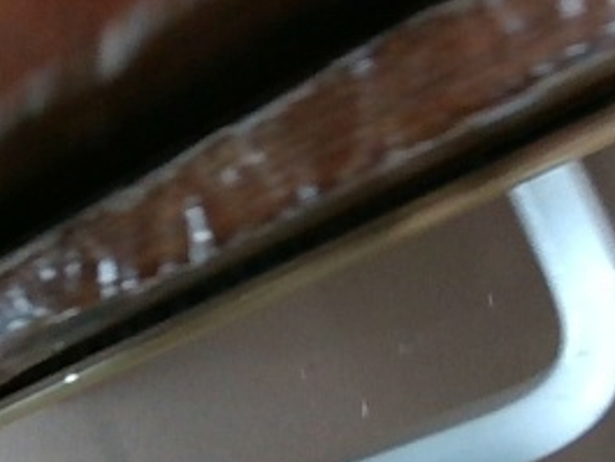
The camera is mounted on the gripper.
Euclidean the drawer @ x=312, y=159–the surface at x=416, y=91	0.010 metres
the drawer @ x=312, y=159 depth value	0.072 metres
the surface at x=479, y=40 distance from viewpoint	0.065 metres
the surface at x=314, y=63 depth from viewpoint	0.069 metres
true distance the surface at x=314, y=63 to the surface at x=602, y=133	0.040 metres
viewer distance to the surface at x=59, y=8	0.062 metres
